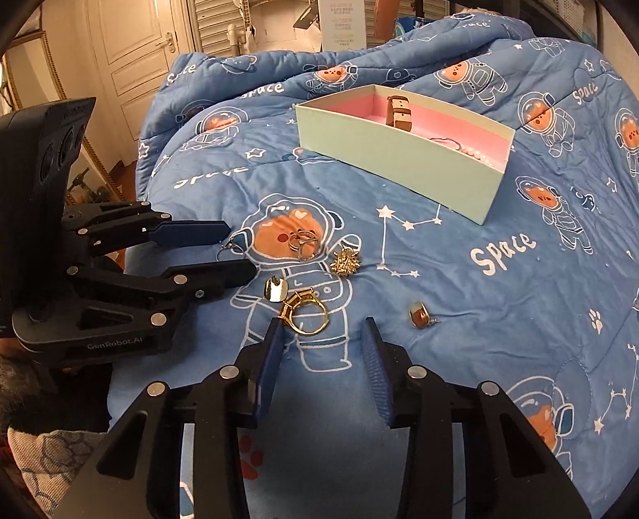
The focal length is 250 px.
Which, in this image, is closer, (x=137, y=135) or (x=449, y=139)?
(x=449, y=139)

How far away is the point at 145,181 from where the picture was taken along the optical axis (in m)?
0.34

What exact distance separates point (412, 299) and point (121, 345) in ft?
0.47

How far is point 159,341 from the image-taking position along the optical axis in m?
0.09

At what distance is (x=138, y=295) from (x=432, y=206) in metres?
0.20

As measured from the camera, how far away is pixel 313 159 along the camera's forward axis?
0.760 ft

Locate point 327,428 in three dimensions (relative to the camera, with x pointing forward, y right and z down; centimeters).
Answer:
(8.9, 0.3, 7.2)

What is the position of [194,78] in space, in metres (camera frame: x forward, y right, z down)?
(0.288, -0.200, -0.288)

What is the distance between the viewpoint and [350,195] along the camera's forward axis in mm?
190

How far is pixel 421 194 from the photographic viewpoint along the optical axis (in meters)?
0.19

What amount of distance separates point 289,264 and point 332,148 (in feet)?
0.45

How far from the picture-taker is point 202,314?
4.90 inches

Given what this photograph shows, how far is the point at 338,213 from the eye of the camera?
0.18 meters

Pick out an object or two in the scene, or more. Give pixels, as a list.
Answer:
- pearl strand [476, 152]
- gold ring [307, 318]

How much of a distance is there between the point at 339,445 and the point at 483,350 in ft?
0.28

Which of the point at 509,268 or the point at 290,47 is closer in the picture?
the point at 509,268

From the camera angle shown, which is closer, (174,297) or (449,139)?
(174,297)

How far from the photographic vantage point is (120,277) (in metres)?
0.09
